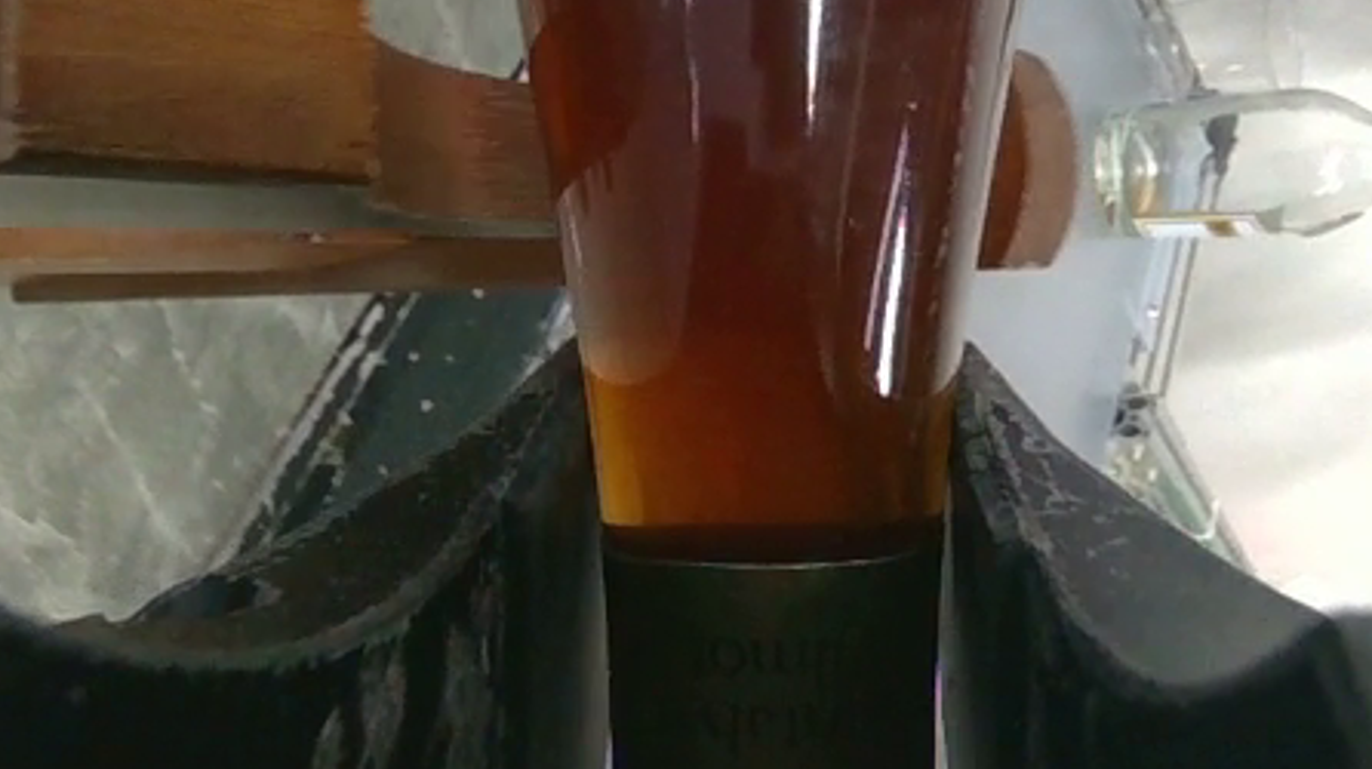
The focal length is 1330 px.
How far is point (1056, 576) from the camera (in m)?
0.078
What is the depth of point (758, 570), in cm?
10.6
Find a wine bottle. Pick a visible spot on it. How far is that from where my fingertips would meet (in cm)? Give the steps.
Where the fingertips would meet: at (791, 343), depth ≈ 14.9 cm
Wine bottle: at (1278, 161), depth ≈ 89.0 cm
Forward = object depth - fingertip depth = 89.0 - 14.9 = 74.1 cm
Right of the fingertips ≈ 29.6 cm
Down from the fingertips ≈ -3.5 cm
Straight-line distance = sqrt(forward^2 + right^2 + down^2) = sqrt(74.1^2 + 29.6^2 + (-3.5)^2) = 79.9 cm
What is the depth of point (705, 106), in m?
0.100
